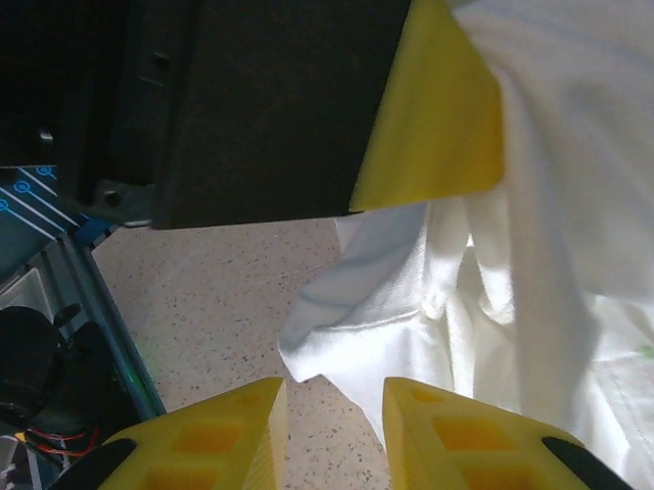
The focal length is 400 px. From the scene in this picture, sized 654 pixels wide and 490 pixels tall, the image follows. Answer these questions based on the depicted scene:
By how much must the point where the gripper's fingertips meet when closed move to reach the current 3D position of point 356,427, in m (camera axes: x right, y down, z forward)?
(0.020, 0.101, 0.211)

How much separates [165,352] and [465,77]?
415mm

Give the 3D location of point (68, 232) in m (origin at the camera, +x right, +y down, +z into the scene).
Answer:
(-0.389, -0.025, 0.595)

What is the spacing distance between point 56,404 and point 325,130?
1.289 ft

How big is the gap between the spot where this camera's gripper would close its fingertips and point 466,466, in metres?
0.040

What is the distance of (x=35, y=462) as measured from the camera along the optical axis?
15.27 inches

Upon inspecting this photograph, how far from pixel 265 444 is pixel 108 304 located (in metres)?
0.485

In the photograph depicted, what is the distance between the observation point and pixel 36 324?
32.8 cm

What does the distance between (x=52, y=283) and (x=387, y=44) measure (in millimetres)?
621

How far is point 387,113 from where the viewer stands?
0.061 meters

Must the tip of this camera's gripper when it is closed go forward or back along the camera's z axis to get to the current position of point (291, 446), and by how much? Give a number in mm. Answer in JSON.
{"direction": "forward", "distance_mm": 221}

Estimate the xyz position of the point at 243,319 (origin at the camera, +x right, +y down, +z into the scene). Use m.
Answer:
(-0.084, 0.069, 0.397)

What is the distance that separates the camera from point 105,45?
0.066 m

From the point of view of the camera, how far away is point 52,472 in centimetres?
37.7

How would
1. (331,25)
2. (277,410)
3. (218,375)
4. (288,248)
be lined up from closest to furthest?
(331,25)
(277,410)
(218,375)
(288,248)

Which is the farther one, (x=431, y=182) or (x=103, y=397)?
(x=103, y=397)

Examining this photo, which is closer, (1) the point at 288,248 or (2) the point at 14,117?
(2) the point at 14,117

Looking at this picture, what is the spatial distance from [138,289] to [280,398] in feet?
1.466

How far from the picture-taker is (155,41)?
0.065 metres

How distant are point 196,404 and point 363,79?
0.065 meters

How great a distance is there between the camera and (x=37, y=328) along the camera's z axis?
0.327 metres

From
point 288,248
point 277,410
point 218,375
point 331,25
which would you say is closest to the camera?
point 331,25

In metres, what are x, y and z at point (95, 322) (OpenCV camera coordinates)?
(-0.273, 0.085, 0.464)

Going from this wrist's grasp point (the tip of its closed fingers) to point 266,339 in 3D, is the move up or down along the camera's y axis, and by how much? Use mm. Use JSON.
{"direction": "down", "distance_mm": 50}

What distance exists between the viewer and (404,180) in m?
0.066

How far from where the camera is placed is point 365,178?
6.4cm

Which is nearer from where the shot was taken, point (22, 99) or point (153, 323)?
point (22, 99)
